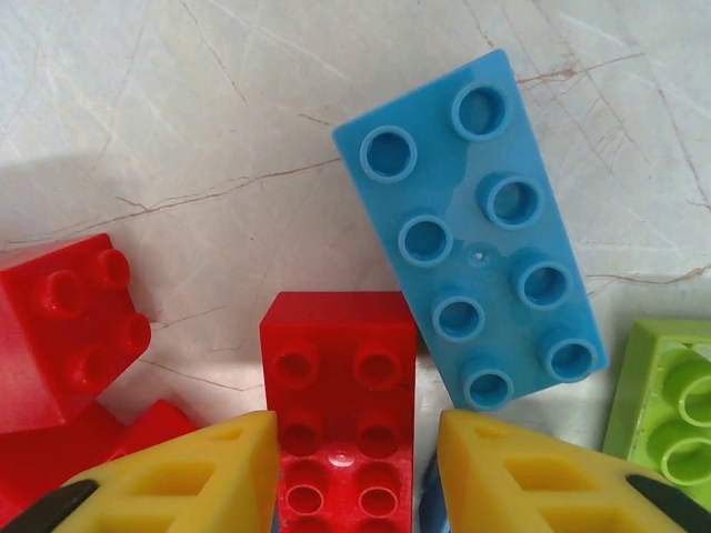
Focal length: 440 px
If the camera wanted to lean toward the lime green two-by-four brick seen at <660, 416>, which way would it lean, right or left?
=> right
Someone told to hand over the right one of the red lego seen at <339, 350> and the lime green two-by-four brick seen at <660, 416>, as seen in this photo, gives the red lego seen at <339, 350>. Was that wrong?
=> yes
